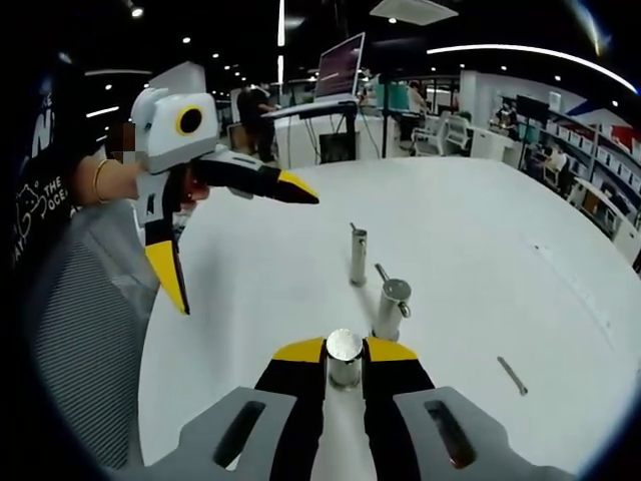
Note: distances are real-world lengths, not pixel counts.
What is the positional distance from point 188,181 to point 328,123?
195.0cm

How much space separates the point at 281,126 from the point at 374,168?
159.8 centimetres

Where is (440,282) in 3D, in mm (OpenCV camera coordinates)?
(118, 42, 215)

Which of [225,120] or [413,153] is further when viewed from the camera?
[225,120]

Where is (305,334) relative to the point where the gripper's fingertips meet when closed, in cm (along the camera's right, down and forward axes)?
(-2.9, 1.8, 5.1)

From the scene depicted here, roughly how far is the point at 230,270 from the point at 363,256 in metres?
0.166

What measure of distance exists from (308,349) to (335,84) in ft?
2.501

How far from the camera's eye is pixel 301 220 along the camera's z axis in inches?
12.83

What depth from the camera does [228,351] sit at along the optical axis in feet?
0.520

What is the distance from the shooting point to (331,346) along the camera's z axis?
0.109 m

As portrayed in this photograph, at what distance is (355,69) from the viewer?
45.9 centimetres

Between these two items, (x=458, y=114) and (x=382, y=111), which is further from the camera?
(x=458, y=114)

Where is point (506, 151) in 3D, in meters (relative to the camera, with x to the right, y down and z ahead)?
(2.899, -1.568, 2.436)

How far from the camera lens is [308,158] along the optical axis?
191.1cm

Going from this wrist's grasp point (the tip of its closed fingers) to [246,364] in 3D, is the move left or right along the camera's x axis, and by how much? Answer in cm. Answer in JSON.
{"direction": "left", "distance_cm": 7.9}

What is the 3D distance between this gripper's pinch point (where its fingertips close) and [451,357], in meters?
0.105

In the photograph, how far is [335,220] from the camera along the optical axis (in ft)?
1.056

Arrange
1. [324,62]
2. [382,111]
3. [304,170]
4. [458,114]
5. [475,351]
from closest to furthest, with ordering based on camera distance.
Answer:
[475,351] → [304,170] → [324,62] → [382,111] → [458,114]

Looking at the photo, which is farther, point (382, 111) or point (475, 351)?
point (382, 111)

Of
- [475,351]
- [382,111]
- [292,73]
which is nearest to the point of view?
[475,351]

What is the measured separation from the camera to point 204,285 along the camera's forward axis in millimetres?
223

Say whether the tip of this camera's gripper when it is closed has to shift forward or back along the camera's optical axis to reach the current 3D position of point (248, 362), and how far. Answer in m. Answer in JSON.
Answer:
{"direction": "forward", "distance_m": 0.026}

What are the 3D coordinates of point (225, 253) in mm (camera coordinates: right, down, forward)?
(-152, 12, 270)

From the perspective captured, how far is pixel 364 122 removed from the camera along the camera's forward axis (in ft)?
5.782

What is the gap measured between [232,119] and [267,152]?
2.027m

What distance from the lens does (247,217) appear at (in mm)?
344

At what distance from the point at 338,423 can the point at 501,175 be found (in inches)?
31.74
